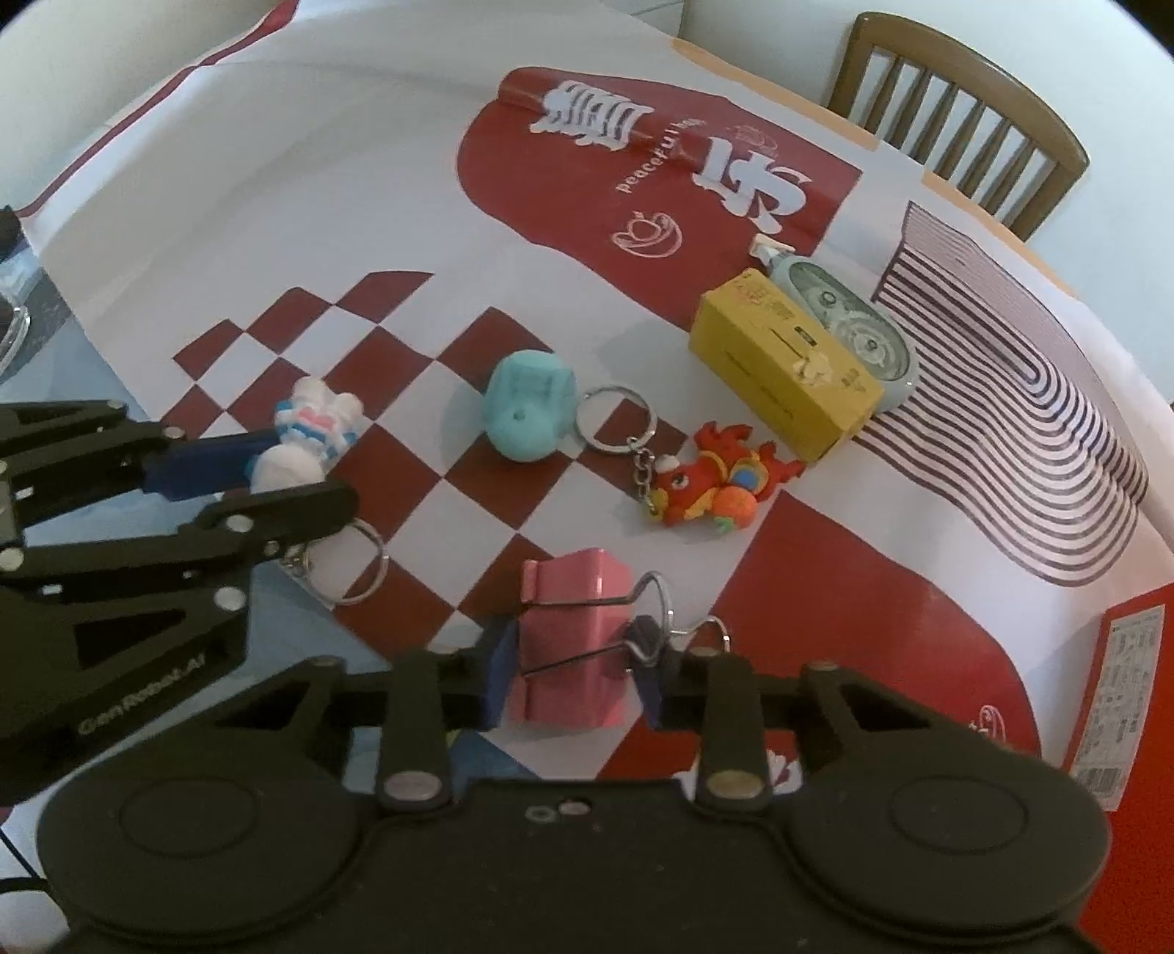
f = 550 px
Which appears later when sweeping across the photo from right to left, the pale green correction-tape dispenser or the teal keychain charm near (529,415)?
the teal keychain charm
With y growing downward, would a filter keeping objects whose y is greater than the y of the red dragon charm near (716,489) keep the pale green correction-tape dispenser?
no
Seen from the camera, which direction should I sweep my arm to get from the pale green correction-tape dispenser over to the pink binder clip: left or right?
left
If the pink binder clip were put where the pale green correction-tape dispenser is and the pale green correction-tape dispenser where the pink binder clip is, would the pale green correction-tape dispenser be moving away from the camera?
no
